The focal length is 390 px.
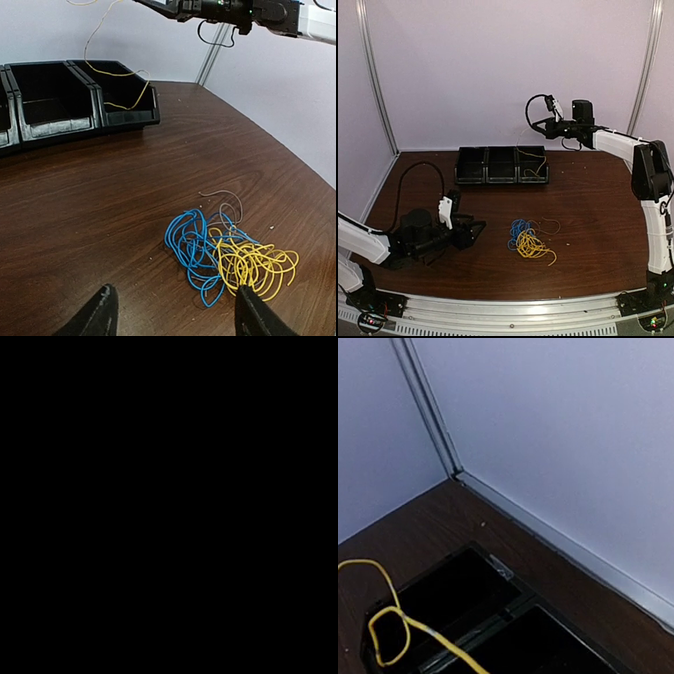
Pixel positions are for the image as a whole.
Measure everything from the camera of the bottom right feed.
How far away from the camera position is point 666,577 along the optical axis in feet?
1.208

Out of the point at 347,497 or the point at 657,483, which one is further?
the point at 347,497

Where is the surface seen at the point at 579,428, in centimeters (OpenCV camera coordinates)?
(7.1, -7.5, 37.2)

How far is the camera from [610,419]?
12.74 inches

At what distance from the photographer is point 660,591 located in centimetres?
38.6

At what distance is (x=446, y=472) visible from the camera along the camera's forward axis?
2.671 ft

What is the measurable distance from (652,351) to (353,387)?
1.897ft

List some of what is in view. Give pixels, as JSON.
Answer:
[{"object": "separate yellow cable", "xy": [447, 645]}]

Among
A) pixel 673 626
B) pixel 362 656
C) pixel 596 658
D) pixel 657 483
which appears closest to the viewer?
pixel 596 658

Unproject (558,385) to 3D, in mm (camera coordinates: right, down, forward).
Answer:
(50, -115, 364)

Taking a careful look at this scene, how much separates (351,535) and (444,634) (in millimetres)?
413

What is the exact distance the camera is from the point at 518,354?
0.395 metres

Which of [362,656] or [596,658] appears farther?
[362,656]

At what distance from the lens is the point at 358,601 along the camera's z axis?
1.729 feet

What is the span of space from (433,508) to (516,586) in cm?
36.5

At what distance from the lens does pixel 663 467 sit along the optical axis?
296 millimetres

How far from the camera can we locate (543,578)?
45.8 cm

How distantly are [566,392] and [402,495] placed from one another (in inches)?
20.12
